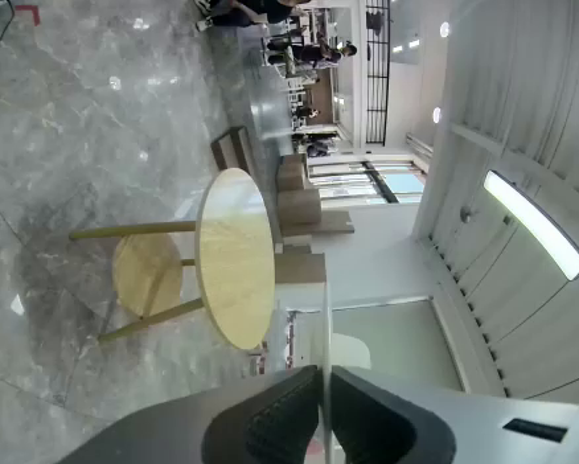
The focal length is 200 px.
(1) Which is further into the scene, pixel [262, 226] or pixel [179, 198]?
Solution: Pixel [179, 198]
(2) For this image, determine the depth of pixel [368, 284]. Round it.
Solution: Approx. 2.5 meters
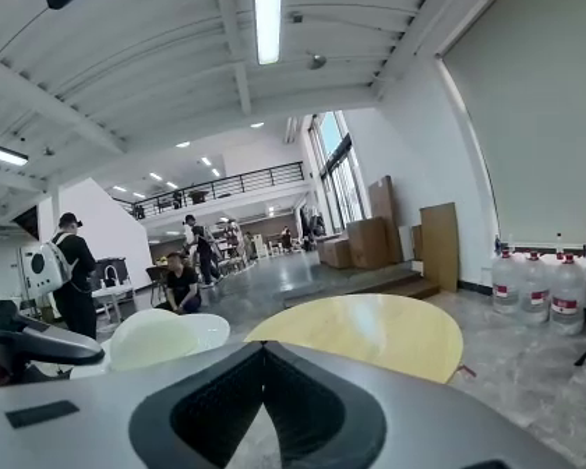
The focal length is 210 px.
(3) Which is further into the scene, pixel [235, 117] or pixel [293, 327]?
Solution: Pixel [235, 117]
(4) For this image, determine the depth of pixel [148, 147]. Round it.
Solution: Approx. 2.3 meters
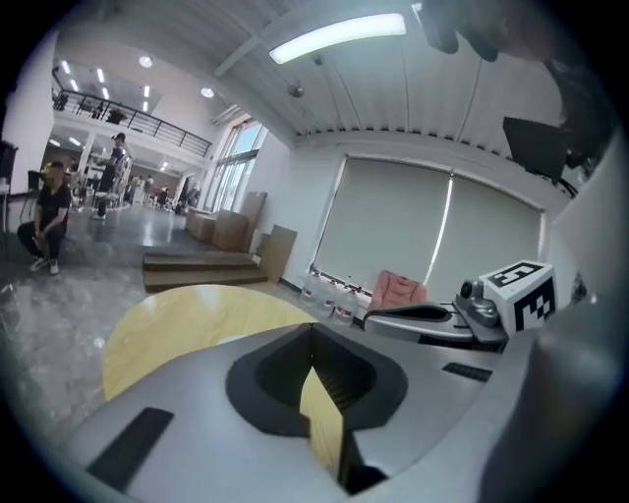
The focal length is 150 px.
(5) Which is further into the scene, pixel [233, 240] or pixel [232, 168]?
Solution: Pixel [232, 168]
(6) For this image, determine the depth of pixel [259, 184]. Round it.
Solution: Approx. 2.9 meters
